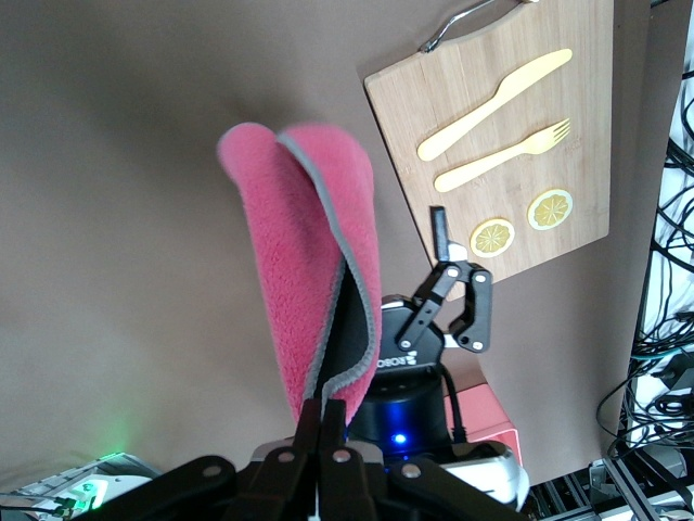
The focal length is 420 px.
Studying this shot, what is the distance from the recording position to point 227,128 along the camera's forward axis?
0.42 meters

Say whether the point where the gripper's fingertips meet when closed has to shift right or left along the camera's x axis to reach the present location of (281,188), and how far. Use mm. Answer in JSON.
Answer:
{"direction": "left", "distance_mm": 29}

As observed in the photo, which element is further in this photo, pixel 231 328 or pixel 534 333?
pixel 534 333

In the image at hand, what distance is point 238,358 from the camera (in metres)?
0.64

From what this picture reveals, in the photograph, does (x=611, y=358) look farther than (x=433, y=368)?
Yes

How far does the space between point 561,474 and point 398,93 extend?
1.25 meters

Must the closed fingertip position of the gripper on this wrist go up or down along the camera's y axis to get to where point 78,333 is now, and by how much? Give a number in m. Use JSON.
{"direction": "down", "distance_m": 0.028}

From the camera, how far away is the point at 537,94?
443mm

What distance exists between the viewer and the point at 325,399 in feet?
0.52

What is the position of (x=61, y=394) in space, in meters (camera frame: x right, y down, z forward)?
(-0.431, 0.193, 0.621)

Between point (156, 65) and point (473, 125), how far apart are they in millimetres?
314

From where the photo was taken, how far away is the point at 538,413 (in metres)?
0.93

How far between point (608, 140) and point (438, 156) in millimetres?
214

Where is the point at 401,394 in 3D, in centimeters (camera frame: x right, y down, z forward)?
(3.5, 8.9, 28.9)

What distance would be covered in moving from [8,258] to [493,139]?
558 millimetres

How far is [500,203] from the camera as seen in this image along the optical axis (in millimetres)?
526

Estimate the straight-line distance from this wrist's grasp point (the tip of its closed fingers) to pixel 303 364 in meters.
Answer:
0.03

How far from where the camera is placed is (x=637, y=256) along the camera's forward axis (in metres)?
0.65

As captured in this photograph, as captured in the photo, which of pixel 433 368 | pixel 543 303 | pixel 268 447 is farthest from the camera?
pixel 543 303

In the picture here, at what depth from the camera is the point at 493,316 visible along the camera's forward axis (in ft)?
2.24

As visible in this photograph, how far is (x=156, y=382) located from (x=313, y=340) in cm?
55.8

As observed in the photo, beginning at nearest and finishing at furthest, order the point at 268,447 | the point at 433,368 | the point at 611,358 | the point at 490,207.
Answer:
the point at 268,447, the point at 433,368, the point at 490,207, the point at 611,358

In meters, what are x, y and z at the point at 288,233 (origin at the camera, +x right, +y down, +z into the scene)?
(-0.032, -0.016, 0.219)

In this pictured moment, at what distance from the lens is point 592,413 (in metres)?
0.99

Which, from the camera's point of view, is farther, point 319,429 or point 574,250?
point 574,250

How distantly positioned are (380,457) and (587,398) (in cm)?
97.8

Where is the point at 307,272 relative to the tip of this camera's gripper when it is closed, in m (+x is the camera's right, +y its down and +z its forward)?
(-0.010, -0.058, 0.039)
